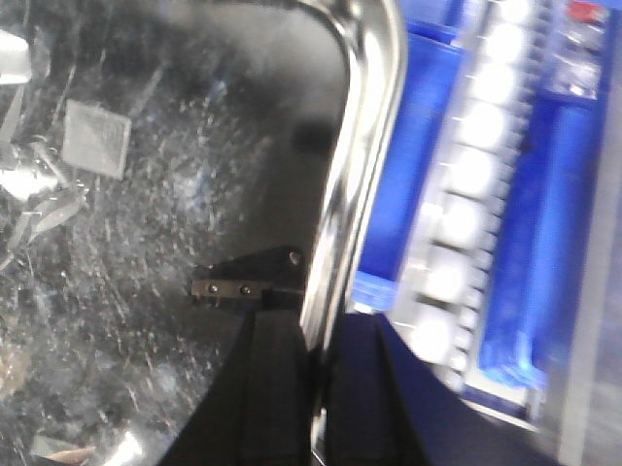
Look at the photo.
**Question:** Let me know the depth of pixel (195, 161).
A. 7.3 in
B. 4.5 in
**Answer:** A

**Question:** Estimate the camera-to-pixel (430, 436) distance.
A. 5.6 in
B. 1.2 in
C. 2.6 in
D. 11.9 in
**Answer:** C

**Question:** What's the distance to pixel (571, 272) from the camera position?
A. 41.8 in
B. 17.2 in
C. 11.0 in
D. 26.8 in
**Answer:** C

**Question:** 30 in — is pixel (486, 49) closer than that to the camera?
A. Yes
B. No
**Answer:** A

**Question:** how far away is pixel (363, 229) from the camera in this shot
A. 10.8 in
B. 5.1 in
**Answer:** B

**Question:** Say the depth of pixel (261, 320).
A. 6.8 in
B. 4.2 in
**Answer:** B

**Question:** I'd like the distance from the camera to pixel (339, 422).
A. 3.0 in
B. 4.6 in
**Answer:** A

